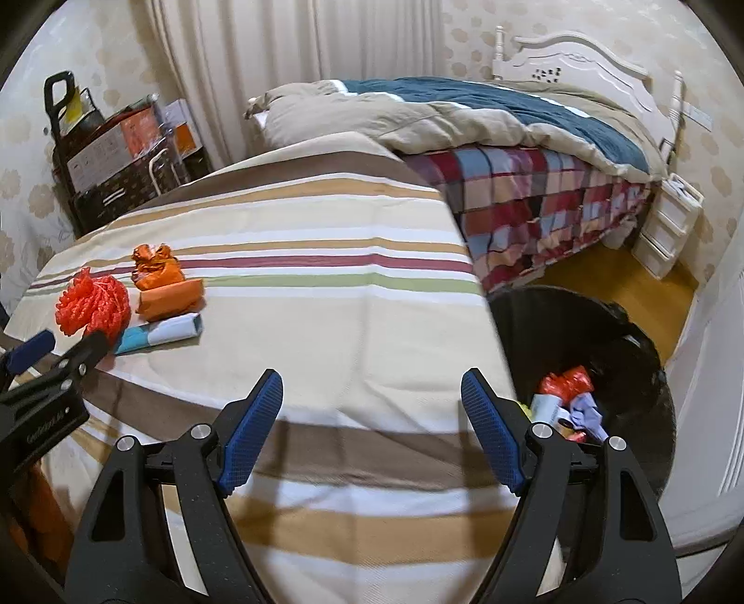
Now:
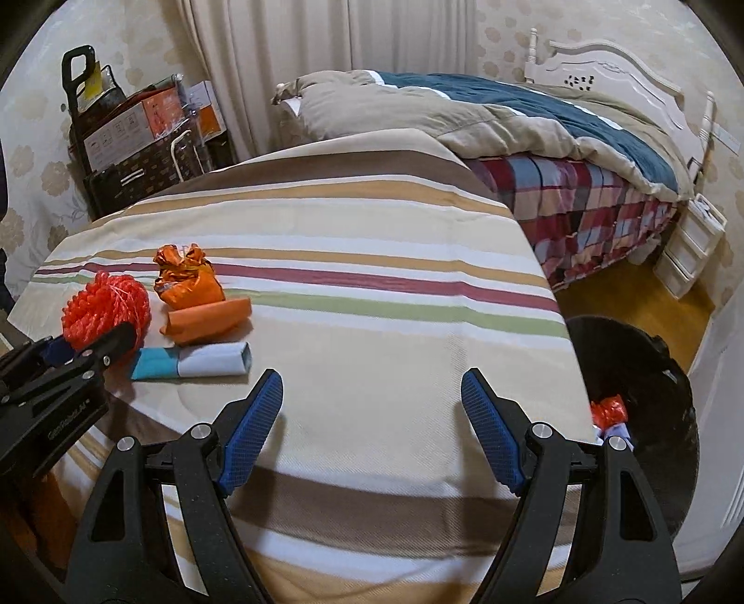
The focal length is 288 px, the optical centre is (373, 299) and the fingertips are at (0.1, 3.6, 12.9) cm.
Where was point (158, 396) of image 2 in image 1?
[132, 363]
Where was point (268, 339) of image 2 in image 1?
[219, 313]
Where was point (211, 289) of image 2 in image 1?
[175, 277]
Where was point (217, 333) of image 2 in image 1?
[178, 310]
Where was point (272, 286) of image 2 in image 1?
[225, 272]
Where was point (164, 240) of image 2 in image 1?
[140, 244]
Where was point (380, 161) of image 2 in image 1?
[320, 163]
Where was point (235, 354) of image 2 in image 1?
[188, 320]
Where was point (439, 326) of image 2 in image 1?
[353, 290]
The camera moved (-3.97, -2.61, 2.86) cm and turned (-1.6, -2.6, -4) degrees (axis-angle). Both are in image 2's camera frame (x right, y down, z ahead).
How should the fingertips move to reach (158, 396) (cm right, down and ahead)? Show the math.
Same point in image 1: (132, 363)
Lens distortion: too large to triangulate
Depth by eye ≈ 12.6 cm
Right of the camera ≈ -12.6 cm
Down from the camera ≈ 5.6 cm
From the fingertips = (right, down, depth) - fingertips = (-12.6, 5.6, 12.6) - (0.1, 3.6, 12.9) = (-12.7, 2.0, -0.3) cm
Between the fingers? no
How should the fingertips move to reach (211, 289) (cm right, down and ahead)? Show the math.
Same point in image 1: (175, 277)
Lens distortion: too large to triangulate
Depth by eye ≈ 15.9 cm
Right of the camera ≈ -10.0 cm
Down from the camera ≈ -0.6 cm
From the fingertips = (right, down, depth) - fingertips = (-10.0, -0.6, 15.9) - (0.1, 3.6, 12.9) = (-10.1, -4.2, 3.0) cm
Between the fingers? no
